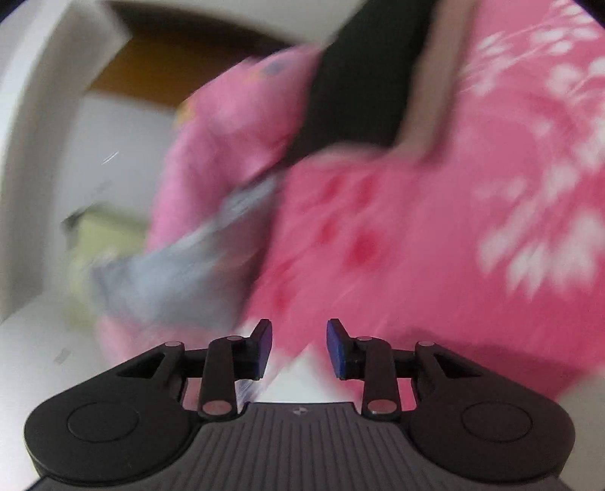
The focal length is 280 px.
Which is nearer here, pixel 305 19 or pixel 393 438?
pixel 393 438

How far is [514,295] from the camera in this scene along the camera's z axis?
106 mm

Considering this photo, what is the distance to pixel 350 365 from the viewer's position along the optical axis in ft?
0.307

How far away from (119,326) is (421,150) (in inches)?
24.87

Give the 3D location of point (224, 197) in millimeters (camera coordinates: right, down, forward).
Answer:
(-161, -132, 571)

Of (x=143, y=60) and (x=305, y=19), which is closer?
(x=305, y=19)

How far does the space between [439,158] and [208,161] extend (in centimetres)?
48.2

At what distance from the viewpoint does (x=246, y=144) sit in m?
0.529

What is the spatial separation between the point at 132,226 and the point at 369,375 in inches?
94.96

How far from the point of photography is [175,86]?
5.725 feet

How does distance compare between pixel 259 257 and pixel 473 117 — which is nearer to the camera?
pixel 473 117

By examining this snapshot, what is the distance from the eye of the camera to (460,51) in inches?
5.45

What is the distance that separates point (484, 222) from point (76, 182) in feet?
9.404

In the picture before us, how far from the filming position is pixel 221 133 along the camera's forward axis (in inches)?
20.52

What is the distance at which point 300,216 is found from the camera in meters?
0.430

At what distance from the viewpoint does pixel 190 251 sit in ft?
1.572

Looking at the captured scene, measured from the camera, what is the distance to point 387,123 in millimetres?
164

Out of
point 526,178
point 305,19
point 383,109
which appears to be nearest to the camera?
point 526,178

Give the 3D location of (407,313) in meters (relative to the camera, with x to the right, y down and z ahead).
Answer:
(0.072, 0.036, 0.177)

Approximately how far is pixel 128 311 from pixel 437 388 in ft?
2.050

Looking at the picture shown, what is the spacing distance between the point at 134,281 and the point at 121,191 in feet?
6.820

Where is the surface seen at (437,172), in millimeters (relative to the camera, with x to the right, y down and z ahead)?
(98, -63, 179)

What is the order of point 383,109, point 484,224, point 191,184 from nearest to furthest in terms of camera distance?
point 484,224
point 383,109
point 191,184
